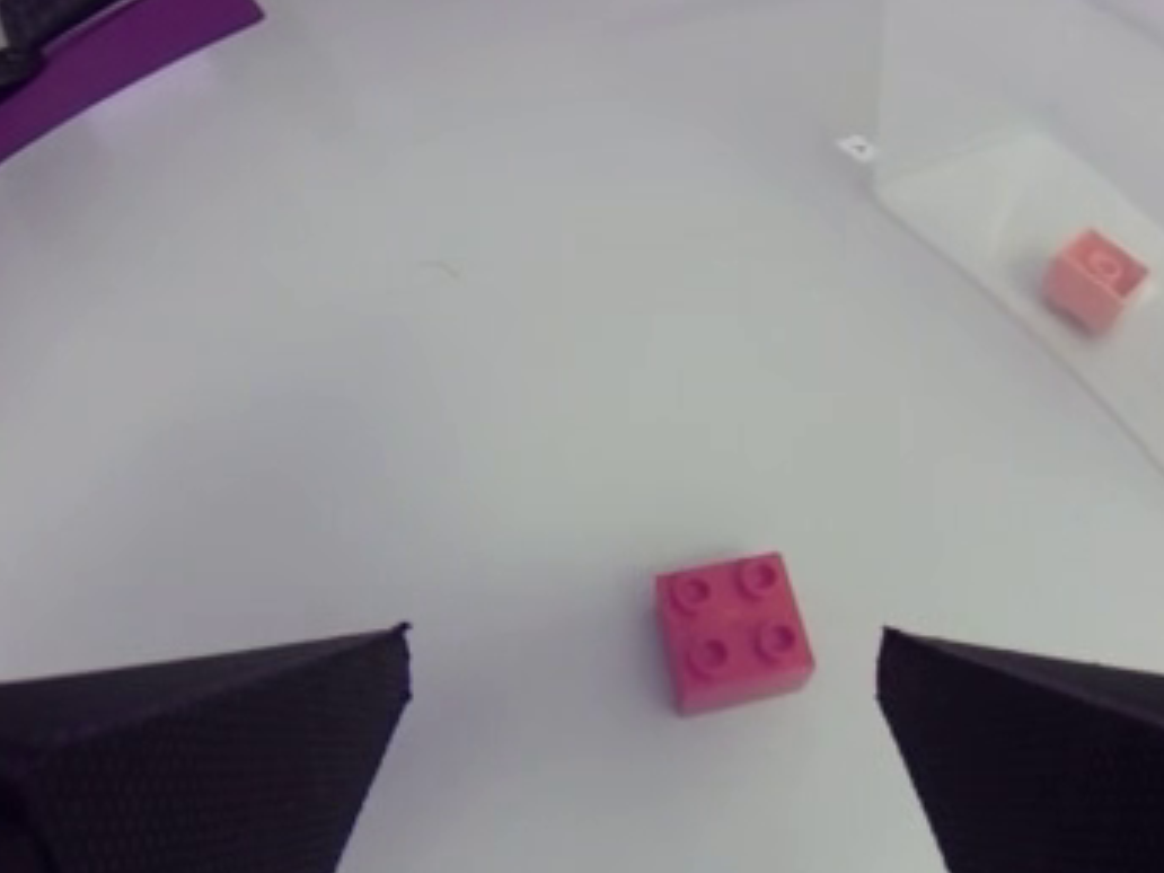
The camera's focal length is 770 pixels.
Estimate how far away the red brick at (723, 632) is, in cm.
17.9
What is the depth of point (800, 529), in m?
0.21
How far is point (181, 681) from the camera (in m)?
0.06
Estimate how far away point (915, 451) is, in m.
0.23
